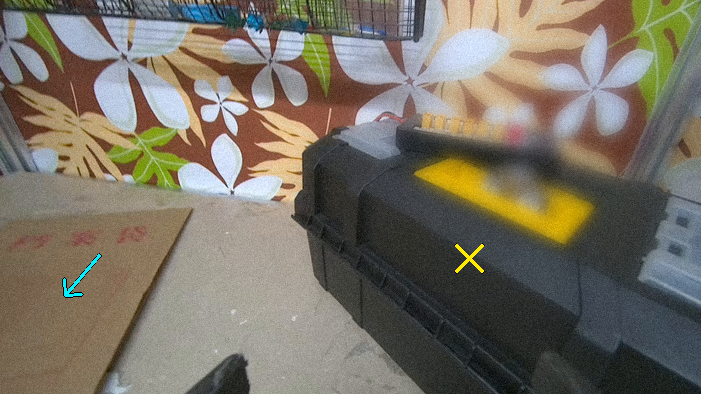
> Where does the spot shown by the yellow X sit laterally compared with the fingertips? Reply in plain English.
About 1.9 in right, I think.
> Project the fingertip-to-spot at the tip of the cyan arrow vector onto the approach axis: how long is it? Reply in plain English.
Around 7.5 in forward.
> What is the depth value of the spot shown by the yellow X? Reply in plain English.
It's 7.2 in away.
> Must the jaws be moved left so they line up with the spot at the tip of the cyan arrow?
Yes.
